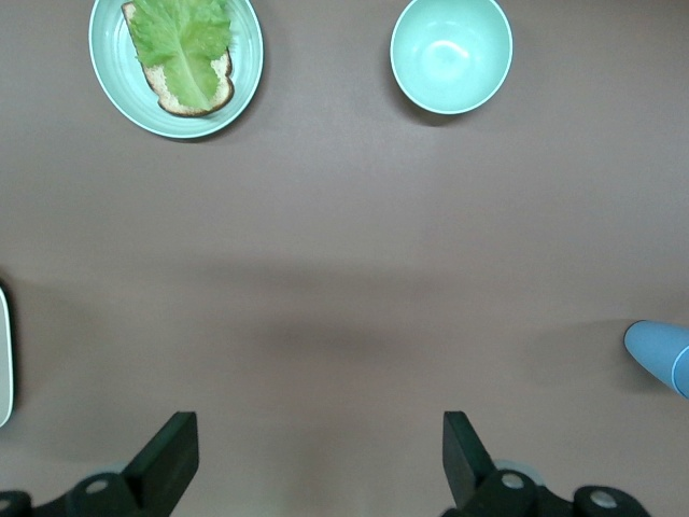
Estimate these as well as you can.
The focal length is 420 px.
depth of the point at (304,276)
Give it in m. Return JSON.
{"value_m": 0.562}
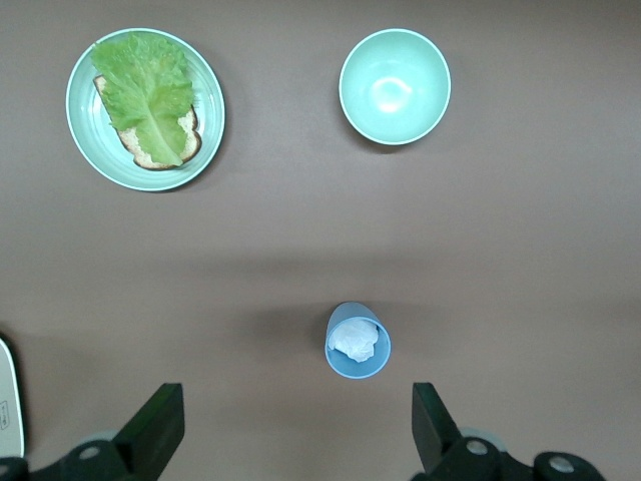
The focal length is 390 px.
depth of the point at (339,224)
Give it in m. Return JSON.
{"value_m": 0.549}
